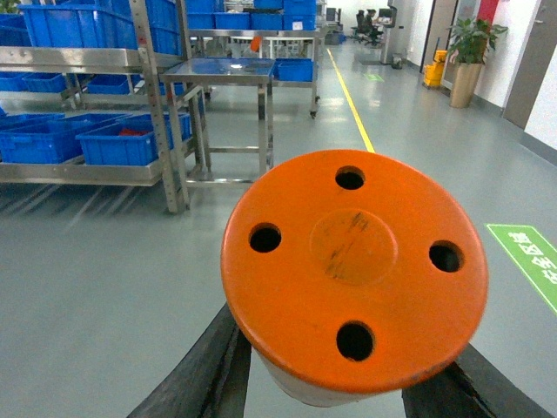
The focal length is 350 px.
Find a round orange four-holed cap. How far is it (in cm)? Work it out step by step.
Position in the image: (354, 266)
Edge pixels: (238, 205), (468, 339)
Apparent size = √((468 - 238)² + (339 - 205)²) = 266 px
Real size ≈ 4.9 cm
Distance from the camera = focal length · real size / apparent size = 350 · 4.9 / 266 = 6.4 cm
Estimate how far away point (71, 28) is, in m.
1.473
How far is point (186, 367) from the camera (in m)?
0.070
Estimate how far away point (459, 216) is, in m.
0.066
